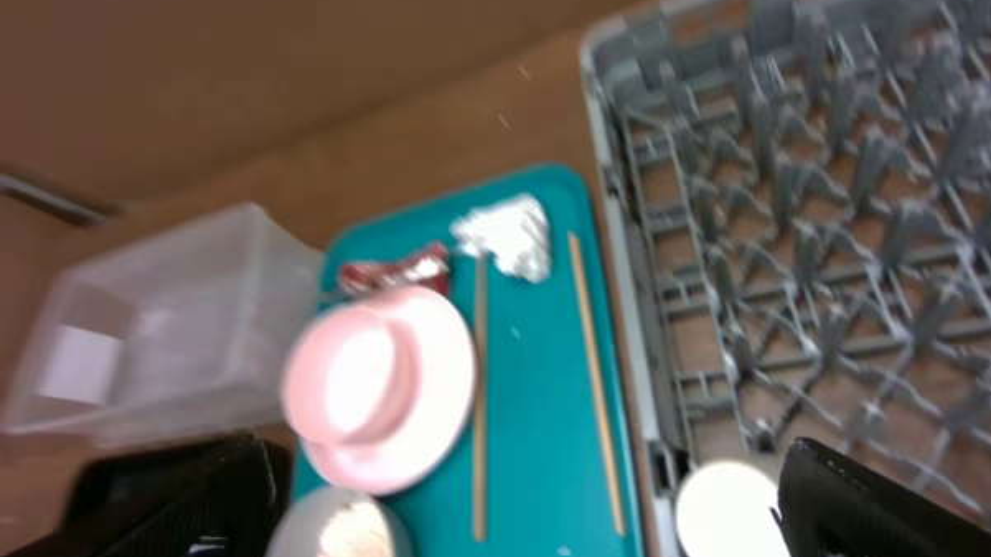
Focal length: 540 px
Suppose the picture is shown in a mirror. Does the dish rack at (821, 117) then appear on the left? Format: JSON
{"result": "yes"}

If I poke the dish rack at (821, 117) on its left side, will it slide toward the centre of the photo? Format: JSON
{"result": "no"}

